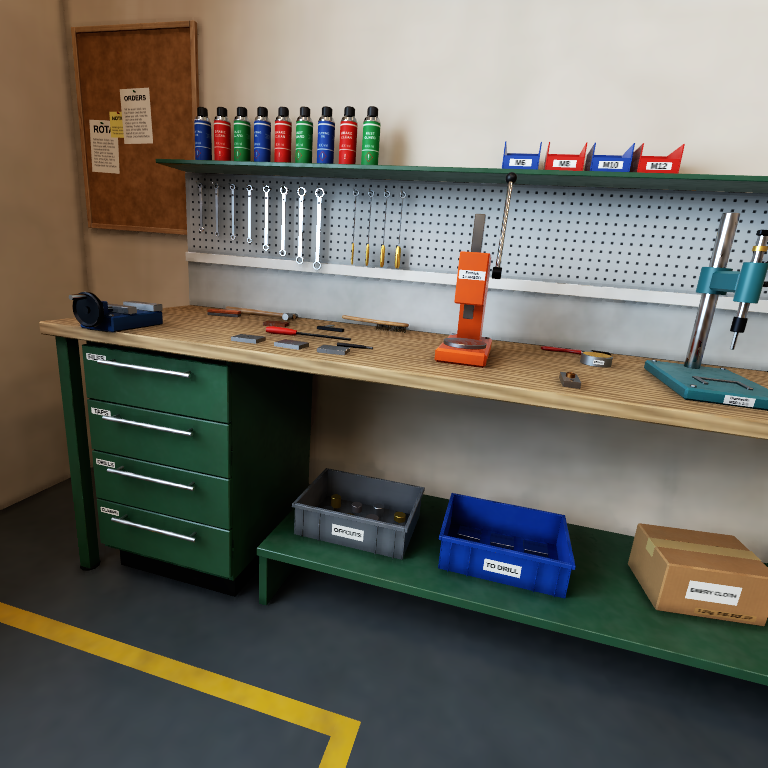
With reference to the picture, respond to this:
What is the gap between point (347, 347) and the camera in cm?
131.9

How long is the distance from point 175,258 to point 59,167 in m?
0.619

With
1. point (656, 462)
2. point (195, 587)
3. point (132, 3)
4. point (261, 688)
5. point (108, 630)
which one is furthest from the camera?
point (132, 3)

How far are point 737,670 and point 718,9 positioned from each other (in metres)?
1.869

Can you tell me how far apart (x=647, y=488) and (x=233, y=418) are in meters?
1.536

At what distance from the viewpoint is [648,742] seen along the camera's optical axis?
3.948ft

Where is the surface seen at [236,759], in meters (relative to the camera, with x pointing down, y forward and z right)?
(0.886, 1.087, -0.348)

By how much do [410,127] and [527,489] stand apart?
1.471 metres

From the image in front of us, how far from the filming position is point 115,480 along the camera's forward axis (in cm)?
153.3

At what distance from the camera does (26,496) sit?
6.836 feet

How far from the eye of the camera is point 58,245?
81.20 inches

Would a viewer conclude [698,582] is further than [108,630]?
No

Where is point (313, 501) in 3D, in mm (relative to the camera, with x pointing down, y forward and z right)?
(436, 1710, -262)

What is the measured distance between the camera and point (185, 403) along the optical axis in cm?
138.4

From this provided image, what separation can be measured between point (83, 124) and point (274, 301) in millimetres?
1166

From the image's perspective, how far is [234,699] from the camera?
123.0cm

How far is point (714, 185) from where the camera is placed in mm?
1372

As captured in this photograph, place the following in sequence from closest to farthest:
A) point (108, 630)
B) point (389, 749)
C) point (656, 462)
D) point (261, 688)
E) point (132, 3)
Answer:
point (389, 749), point (261, 688), point (108, 630), point (656, 462), point (132, 3)

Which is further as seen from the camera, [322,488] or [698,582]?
[322,488]

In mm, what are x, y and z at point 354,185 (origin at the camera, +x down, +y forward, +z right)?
(-754, 1748, -112)

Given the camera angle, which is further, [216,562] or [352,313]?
[352,313]

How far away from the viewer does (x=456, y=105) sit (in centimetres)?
162.9

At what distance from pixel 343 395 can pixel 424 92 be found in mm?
1195
